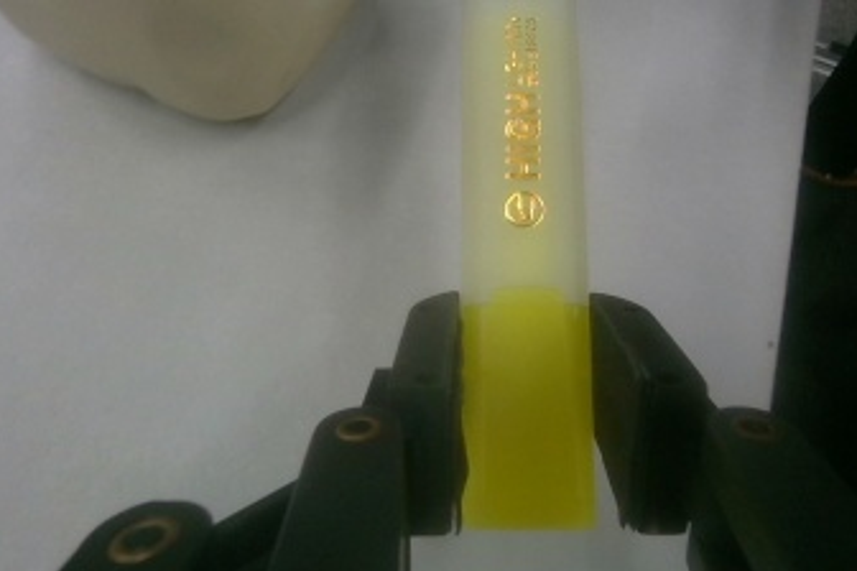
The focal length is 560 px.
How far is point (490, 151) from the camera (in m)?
0.091
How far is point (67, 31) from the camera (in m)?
0.130
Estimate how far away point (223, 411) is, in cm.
13.1
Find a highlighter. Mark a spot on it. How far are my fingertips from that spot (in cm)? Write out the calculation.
Where the fingertips would meet: pixel (519, 342), depth ≈ 11.4 cm
Highlighter: pixel (529, 490), depth ≈ 8.0 cm
Forward = object depth − fingertip depth = 8.0 − 11.4 = -3.4 cm
Right of the fingertips ≈ -0.1 cm
Down from the fingertips ≈ 1.9 cm
Straight-line distance = √(forward² + right² + down²) = √((-3.4)² + (-0.1)² + 1.9²) = 3.9 cm
